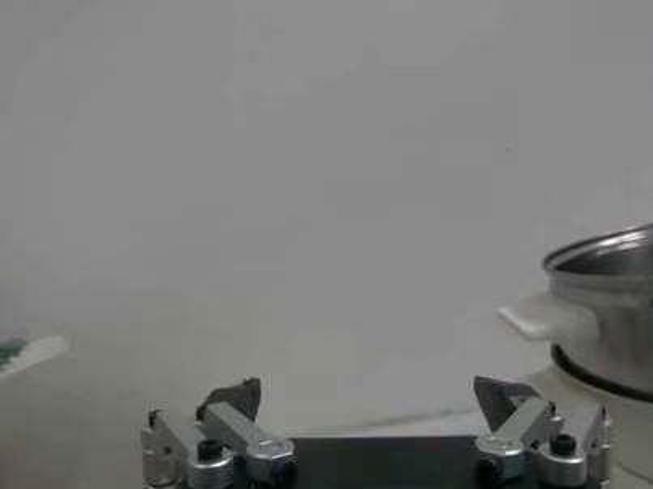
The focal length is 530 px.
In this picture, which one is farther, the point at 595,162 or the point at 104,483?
the point at 104,483

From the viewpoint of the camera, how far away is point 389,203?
0.68 m

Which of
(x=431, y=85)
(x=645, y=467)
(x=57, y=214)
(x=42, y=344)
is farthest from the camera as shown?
(x=57, y=214)

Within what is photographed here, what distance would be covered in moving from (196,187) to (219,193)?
3.1 centimetres

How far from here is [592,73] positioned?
64.4 centimetres

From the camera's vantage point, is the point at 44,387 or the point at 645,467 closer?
the point at 645,467

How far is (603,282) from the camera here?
303 millimetres

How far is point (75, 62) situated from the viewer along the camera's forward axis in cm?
70.0

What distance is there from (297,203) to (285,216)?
2.2 cm

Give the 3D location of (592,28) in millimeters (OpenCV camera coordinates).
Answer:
(321, -261, 638)

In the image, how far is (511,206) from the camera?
0.67 meters

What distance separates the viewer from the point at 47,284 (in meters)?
0.73

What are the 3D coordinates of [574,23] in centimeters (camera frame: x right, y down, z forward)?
(30.0, -26.7, 63.9)

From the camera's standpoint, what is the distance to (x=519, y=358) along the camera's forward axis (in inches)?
27.11

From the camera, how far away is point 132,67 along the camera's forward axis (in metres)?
0.69

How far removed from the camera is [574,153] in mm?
655

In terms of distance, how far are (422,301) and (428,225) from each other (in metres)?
0.10

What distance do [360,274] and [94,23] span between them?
0.47 m

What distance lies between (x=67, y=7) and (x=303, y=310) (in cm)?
49.2

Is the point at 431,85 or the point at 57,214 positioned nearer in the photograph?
the point at 431,85

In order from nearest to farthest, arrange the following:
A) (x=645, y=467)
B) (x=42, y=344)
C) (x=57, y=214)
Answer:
(x=645, y=467), (x=42, y=344), (x=57, y=214)

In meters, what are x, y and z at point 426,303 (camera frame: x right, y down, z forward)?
(0.132, 0.078, 0.692)

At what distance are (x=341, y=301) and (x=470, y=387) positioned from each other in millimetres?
208
